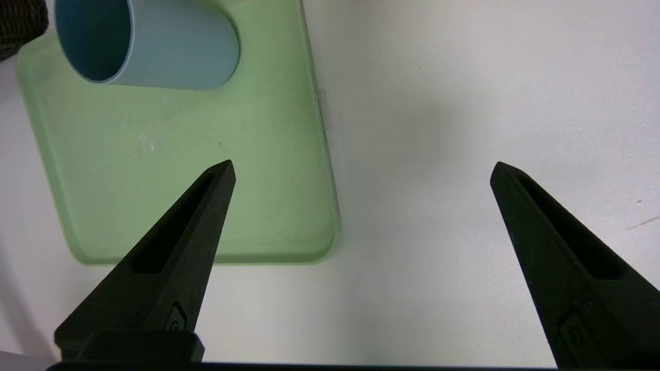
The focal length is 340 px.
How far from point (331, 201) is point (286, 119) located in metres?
0.078

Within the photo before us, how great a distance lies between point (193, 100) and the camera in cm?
31.4

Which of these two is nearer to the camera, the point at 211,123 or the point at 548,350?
the point at 548,350

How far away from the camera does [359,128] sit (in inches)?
10.18

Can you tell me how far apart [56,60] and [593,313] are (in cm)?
51.3

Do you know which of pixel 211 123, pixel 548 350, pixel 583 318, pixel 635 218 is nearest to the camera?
pixel 583 318

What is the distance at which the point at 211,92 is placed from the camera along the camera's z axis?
305 millimetres

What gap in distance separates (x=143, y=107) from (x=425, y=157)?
0.286 metres

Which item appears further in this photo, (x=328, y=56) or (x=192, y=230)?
(x=328, y=56)

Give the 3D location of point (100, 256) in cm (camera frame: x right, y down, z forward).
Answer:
(-29.2, 8.6, 41.7)

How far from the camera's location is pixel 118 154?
0.369 m

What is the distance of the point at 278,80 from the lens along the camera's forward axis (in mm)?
276

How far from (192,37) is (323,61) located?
0.310ft

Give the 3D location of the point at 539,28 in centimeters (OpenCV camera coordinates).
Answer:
(12.7, -9.8, 20.3)

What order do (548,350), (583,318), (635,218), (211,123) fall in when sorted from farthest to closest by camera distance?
(211,123)
(548,350)
(635,218)
(583,318)

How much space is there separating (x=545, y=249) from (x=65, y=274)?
0.577m

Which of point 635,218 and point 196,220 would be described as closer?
point 196,220

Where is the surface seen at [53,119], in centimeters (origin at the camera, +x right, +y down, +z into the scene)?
(-33.9, -8.3, 40.3)

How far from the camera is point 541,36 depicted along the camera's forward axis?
0.204 meters

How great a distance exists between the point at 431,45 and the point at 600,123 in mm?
114

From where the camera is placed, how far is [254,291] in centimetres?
33.0

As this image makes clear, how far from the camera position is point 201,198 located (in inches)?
3.84

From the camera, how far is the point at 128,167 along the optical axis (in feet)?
1.202
